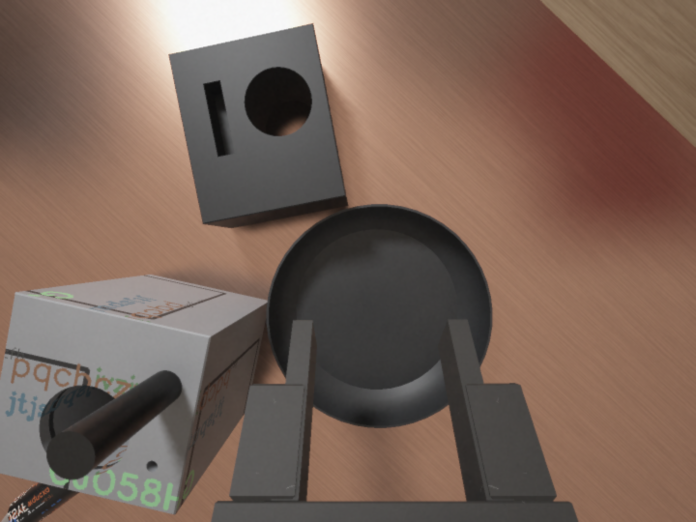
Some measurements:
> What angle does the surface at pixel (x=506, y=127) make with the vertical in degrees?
90°.
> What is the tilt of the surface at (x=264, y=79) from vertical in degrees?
0°.
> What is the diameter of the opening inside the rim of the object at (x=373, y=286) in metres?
0.11 m.
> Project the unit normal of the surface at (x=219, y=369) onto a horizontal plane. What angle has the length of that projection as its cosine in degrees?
0°.
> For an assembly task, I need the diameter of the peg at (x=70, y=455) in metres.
0.01 m.
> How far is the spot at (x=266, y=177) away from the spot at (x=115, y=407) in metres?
0.10 m.
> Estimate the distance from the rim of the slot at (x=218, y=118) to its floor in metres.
0.01 m.
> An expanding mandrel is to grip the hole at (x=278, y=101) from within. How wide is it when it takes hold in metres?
0.03 m.
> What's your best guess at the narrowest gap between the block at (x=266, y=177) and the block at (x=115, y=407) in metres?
0.04 m.
